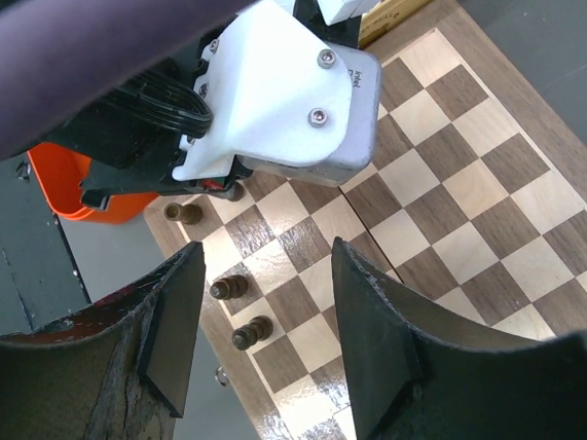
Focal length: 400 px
Q1. Moving left or right — which one takes the gripper away from the checkered board seen at (460,208)?
a) right
b) left
A1. b

Q2. Express, in the camera's frame, the shift needed to bring the checkered board seen at (460,208) to the location of the small dark pawn seen at (259,329): left/right, up/down, forward/back.
a) right by 0.133 meters / down by 0.082 meters / forward by 0.007 meters
b) left by 0.133 meters / down by 0.082 meters / forward by 0.007 meters
c) right by 0.133 meters / up by 0.082 meters / forward by 0.007 meters
d) left by 0.133 meters / up by 0.082 meters / forward by 0.007 meters
A2. b

